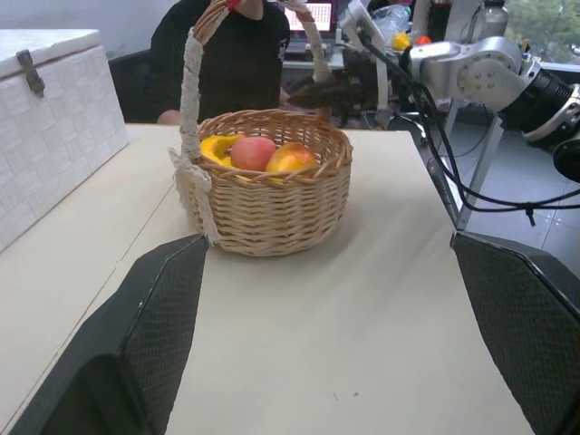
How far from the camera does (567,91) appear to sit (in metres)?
0.363

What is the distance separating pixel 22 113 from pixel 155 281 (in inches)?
19.90

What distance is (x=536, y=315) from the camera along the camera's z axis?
67 millimetres

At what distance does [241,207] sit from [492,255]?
0.919 ft

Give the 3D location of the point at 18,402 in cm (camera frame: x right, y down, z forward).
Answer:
(-21.0, 14.3, 27.3)

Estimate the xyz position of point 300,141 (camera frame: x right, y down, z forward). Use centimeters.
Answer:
(1.4, -10.2, 47.6)

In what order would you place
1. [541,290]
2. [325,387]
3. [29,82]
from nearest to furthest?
[541,290]
[325,387]
[29,82]

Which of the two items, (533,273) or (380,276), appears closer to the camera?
(533,273)

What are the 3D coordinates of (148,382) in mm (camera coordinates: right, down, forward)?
(-25, 29, 62)

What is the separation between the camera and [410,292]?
0.365 metres

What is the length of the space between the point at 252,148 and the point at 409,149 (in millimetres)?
351

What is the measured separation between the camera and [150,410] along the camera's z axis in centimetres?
6.3

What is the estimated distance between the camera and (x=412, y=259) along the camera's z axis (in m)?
0.403

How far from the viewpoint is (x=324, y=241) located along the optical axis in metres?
0.423

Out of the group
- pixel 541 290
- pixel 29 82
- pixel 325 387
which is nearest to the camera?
pixel 541 290

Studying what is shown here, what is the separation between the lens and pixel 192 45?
0.294m

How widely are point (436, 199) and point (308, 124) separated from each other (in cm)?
21.3

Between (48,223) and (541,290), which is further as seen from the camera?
(48,223)

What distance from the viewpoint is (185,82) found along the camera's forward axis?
12.12 inches

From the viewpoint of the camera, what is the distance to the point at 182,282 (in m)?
0.080

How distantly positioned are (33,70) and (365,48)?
41.3 centimetres

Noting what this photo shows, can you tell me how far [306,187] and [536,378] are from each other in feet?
0.922

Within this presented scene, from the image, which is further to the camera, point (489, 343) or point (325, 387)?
point (325, 387)
